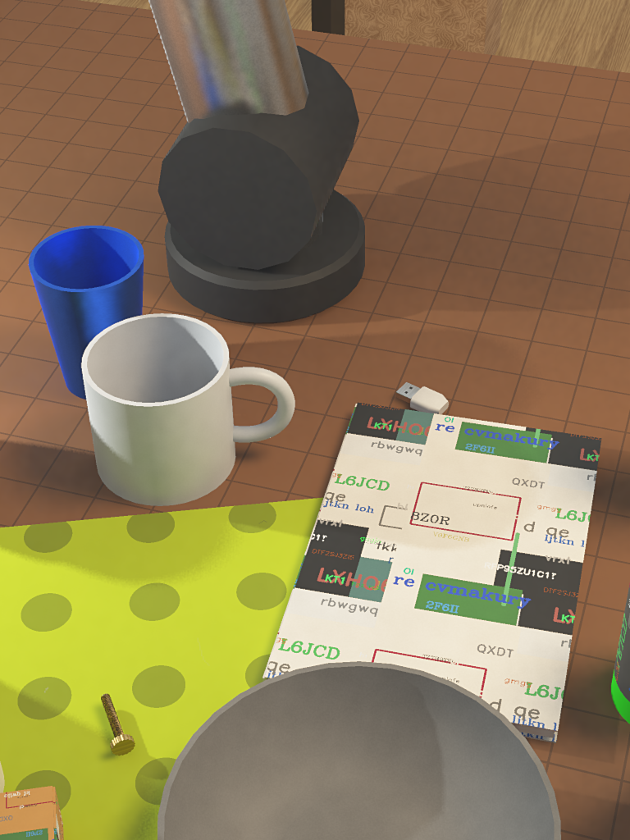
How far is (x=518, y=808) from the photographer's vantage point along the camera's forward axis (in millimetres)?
688

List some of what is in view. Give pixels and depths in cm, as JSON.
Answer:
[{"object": "USB stick", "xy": [422, 399], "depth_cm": 92.9}, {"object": "bolt", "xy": [120, 739], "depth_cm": 73.5}]

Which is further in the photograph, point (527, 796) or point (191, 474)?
point (191, 474)

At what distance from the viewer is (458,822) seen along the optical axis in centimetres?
70.4

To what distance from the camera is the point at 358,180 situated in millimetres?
1132

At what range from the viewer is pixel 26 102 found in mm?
1227

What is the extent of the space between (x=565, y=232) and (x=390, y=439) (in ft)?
0.873

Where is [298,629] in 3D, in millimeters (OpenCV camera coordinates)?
(-9, 110, 789)

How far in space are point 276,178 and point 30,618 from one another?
31.2 centimetres

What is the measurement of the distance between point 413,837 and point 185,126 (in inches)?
18.99

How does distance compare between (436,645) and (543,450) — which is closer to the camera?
(436,645)

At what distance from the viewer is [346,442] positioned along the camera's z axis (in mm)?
897

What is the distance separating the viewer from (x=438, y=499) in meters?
0.860

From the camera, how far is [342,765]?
0.728 meters

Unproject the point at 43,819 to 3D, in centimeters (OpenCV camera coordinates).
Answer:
(-12.3, 18.0, 67.9)

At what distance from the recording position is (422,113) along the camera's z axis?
1.205 m

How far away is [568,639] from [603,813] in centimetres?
9.9

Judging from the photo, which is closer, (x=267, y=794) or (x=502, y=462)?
(x=267, y=794)
